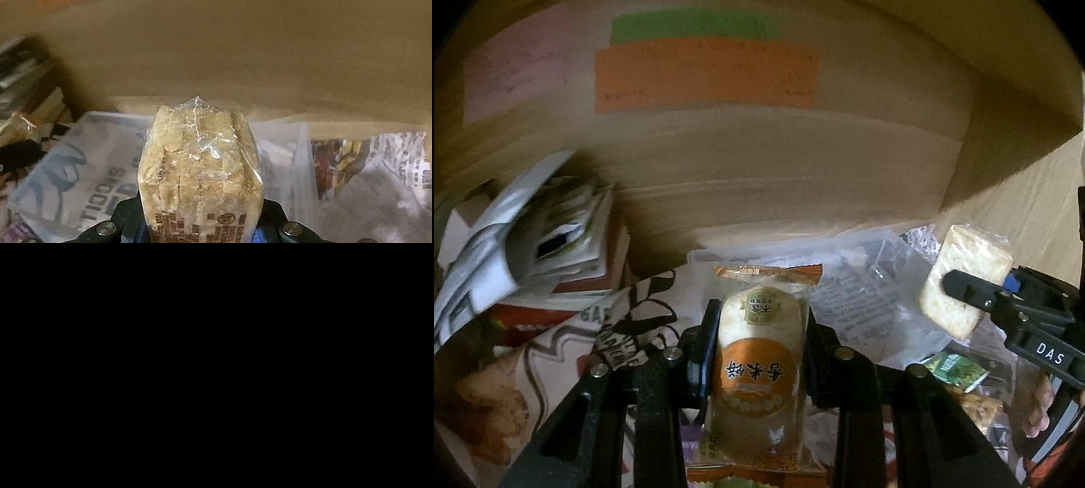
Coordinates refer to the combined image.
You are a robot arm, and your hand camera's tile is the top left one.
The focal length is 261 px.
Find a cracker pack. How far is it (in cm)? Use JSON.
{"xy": [200, 196], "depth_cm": 7.5}
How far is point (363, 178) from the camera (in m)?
0.26
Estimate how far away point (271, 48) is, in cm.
25.4
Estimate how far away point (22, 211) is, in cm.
18.1
